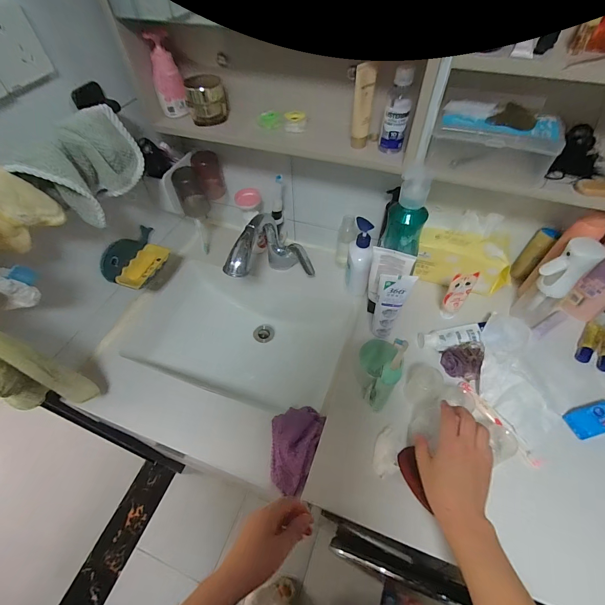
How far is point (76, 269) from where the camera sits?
57.0 centimetres

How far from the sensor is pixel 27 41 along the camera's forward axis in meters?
0.410

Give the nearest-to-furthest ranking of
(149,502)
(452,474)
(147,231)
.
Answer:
(452,474)
(147,231)
(149,502)

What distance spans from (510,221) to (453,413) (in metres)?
0.416

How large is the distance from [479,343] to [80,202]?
0.690 meters

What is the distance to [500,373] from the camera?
0.539m

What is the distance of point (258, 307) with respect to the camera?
0.883m

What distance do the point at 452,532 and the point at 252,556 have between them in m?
0.227

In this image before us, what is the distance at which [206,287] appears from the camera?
85.3cm

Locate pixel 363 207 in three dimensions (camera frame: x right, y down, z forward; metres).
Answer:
(0.139, -0.216, 0.736)

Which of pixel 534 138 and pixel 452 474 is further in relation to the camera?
pixel 534 138

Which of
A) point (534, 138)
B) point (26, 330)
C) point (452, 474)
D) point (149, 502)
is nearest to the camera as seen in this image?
point (452, 474)

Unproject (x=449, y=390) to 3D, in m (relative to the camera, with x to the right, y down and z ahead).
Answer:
(0.235, 0.141, 0.515)

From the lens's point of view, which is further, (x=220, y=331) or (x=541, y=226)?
(x=220, y=331)

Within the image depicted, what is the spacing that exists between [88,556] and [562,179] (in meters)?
1.527

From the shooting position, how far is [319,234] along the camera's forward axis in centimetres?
82.2

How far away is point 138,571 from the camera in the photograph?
1019 mm

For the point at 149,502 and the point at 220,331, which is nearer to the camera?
the point at 220,331

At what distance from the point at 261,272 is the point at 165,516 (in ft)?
3.079

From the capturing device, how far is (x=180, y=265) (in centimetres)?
84.4

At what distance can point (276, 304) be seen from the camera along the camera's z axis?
878 mm

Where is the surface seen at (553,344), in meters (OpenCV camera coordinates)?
(0.460, 0.077, 0.594)

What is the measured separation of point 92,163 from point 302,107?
352 millimetres
